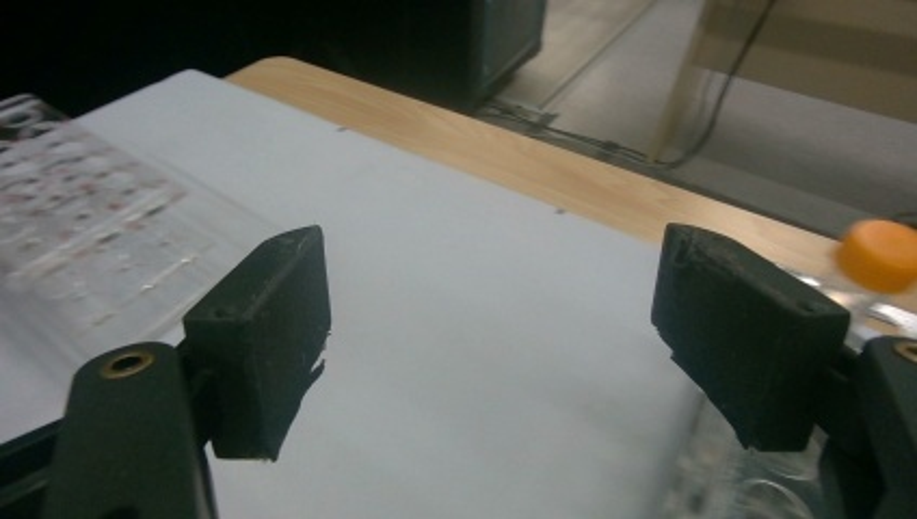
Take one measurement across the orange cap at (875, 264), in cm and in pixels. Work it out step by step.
Physical size ≈ 2.0 cm
Edges: (875, 221), (875, 290)
Size in the image = 290 − 221 = 69 px
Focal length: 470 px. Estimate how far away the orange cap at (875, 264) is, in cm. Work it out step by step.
Depth = focal length × physical size ÷ size in the image = 470 × 2.0 ÷ 69 = 13.6 cm
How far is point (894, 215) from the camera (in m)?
1.405
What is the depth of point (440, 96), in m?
1.547
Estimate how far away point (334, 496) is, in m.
0.204
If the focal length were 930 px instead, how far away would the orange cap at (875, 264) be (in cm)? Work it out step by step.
Depth = focal length × physical size ÷ size in the image = 930 × 2.0 ÷ 69 = 27.0 cm
